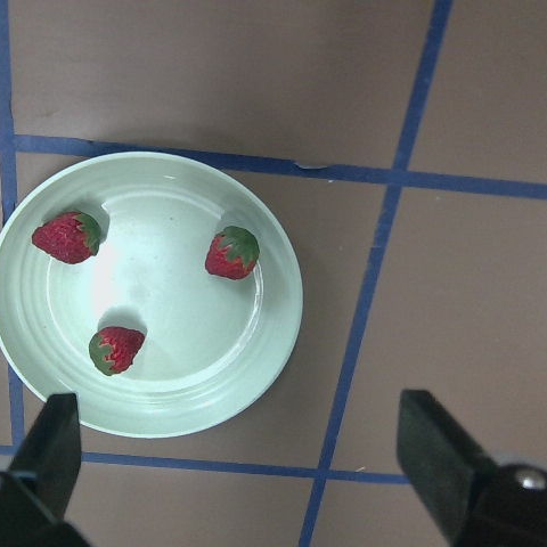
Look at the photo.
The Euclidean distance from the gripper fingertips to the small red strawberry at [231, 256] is 0.16 m.
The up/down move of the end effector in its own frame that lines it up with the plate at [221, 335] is 0.05 m down.
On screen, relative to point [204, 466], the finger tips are higher.
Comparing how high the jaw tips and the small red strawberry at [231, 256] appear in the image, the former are lower.
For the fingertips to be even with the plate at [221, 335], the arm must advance 0.20 m.
